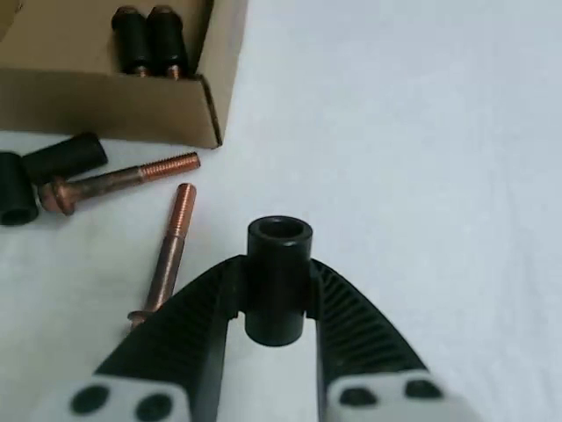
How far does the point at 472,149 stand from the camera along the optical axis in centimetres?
21.4

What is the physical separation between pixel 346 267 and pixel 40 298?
5.40 inches

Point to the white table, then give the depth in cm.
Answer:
[414, 124], 22.2 cm

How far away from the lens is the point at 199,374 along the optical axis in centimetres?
8.2

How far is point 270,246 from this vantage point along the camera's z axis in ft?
0.391

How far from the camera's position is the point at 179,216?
189 millimetres

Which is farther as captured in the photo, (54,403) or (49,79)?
(49,79)

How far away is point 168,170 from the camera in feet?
0.658

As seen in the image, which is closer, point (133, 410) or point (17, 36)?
point (133, 410)

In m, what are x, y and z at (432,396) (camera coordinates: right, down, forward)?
(0.027, 0.035, 0.074)

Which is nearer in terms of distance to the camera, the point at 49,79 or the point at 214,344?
the point at 214,344

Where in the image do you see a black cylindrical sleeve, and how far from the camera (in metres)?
(279,263), 0.121 metres

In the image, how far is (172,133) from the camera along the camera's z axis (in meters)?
0.207

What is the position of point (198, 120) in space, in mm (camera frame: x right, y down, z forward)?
(-45, -45, 198)

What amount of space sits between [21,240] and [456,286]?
203 millimetres

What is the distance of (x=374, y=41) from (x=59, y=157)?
0.193 m

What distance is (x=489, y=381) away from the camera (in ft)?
0.538

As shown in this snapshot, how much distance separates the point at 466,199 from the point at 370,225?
0.052 m

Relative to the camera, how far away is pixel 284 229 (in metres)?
0.134
